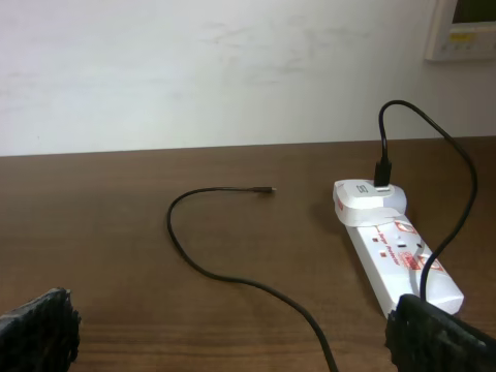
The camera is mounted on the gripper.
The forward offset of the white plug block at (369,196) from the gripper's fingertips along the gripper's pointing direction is 24 centimeters.
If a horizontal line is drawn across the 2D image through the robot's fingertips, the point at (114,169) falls above it.
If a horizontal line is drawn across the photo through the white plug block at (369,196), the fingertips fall below it.
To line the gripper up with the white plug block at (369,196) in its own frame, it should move 14 centimeters to the right and 9 centimeters down.
